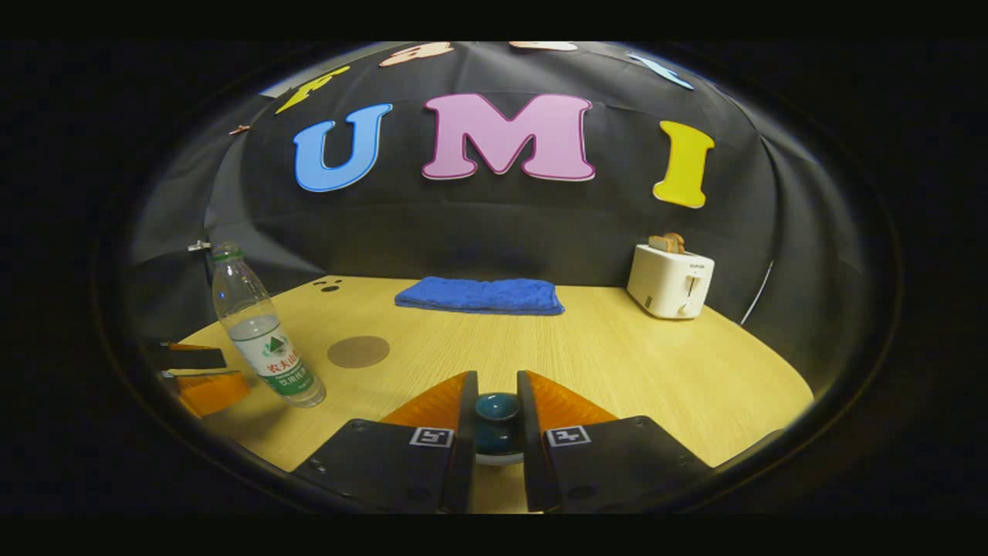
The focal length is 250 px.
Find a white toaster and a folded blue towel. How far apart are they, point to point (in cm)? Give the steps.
White toaster: at (670, 282), depth ≈ 43.3 cm
Folded blue towel: at (478, 296), depth ≈ 57.3 cm
Gap in the image plane ≈ 41.4 cm
Depth gap = 57.3 - 43.3 = 14.0 cm
Distance = √(gap in the image plane² + depth gap²) = √(41.4² + 14.0²) = 43.7 cm
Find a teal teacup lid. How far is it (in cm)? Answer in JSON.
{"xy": [496, 436], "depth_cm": 9.5}
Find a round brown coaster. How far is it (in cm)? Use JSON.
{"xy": [358, 351], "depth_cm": 34.9}
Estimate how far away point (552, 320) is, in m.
0.484
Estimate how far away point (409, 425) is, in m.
0.080
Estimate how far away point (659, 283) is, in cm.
46.5
